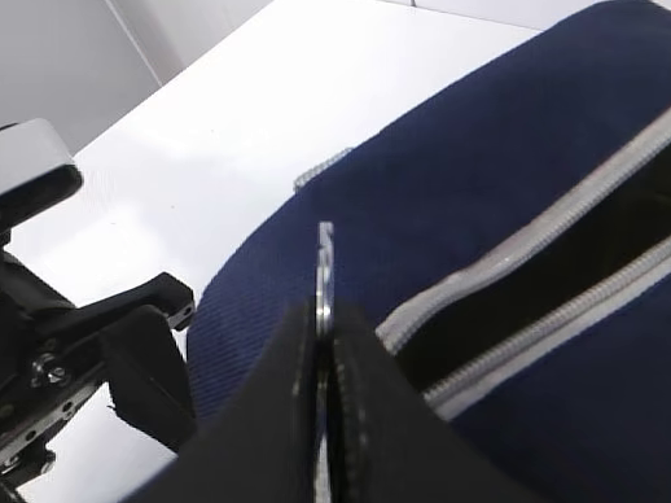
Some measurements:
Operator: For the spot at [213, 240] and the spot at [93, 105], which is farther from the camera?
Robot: The spot at [93, 105] is the more distant one.
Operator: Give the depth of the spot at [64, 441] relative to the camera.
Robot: About 45.9 centimeters from the camera.
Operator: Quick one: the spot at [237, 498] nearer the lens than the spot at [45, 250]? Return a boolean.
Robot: True
